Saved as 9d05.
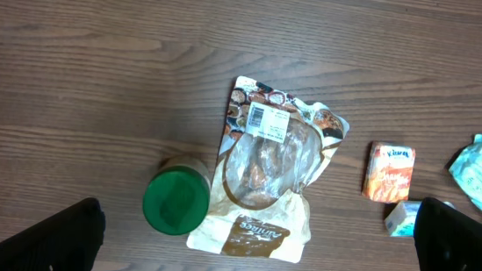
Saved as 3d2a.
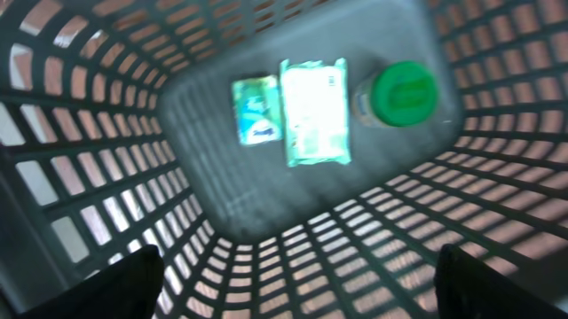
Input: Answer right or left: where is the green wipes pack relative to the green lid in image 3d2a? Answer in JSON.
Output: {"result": "left"}
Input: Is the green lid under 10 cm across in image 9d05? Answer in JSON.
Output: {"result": true}
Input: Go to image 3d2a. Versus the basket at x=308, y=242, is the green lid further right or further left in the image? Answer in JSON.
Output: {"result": "right"}
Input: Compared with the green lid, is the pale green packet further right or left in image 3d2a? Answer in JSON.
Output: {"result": "left"}
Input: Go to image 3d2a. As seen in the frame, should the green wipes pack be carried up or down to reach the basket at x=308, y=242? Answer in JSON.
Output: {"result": "down"}
